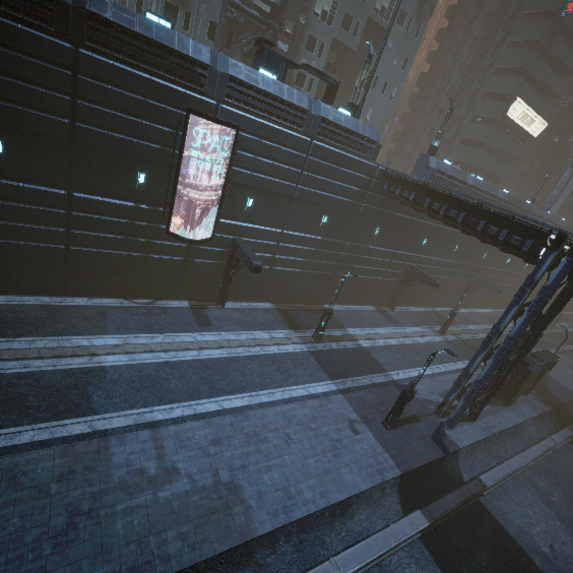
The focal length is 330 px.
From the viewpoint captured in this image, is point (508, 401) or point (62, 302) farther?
point (508, 401)

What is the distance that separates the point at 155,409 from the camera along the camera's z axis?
45.4ft

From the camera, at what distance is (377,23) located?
32.5 m

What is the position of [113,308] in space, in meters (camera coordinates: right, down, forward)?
(-9.81, 1.27, 18.98)

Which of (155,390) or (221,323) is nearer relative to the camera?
(155,390)

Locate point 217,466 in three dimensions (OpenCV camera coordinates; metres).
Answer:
(-2.59, 6.90, 12.41)

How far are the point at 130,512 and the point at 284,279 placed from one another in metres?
17.3

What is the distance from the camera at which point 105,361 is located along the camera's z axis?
50.4 feet

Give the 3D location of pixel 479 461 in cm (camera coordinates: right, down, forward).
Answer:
(1115, 1015, 1807)

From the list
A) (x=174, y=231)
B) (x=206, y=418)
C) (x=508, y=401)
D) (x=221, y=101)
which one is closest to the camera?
(x=206, y=418)

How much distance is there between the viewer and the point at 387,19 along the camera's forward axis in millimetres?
32615

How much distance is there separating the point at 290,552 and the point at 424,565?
18.8 ft

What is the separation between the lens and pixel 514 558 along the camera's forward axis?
45.1 ft

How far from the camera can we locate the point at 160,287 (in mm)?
20866

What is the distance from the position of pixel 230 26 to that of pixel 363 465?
31740 millimetres

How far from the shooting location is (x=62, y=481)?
10524 mm

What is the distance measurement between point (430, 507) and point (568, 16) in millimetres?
57214

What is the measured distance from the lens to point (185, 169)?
1785cm

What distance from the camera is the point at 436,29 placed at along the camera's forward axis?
73.4m

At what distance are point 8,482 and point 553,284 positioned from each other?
22.2 metres

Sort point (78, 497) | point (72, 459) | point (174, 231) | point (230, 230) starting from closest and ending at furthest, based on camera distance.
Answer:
1. point (78, 497)
2. point (72, 459)
3. point (174, 231)
4. point (230, 230)

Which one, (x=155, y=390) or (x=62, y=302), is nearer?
(x=155, y=390)

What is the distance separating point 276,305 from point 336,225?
7709mm
